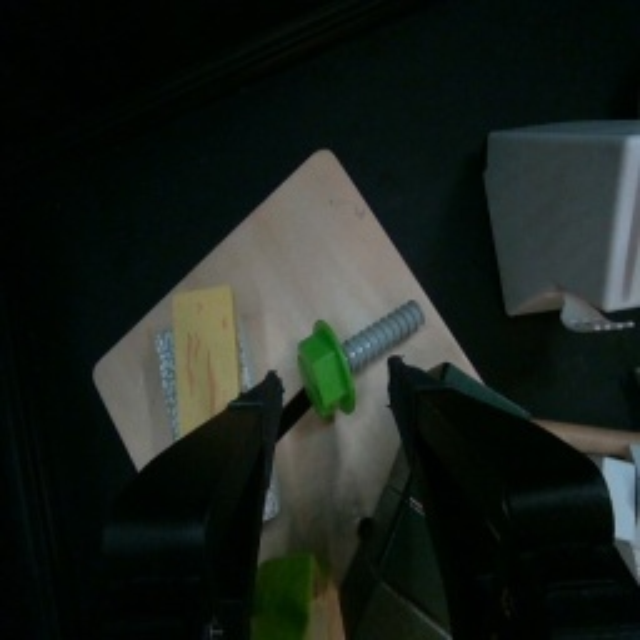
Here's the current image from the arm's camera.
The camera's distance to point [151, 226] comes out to 33.0 centimetres.
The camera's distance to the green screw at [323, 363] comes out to 16.2 centimetres.
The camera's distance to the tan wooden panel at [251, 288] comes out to 20.4 centimetres.
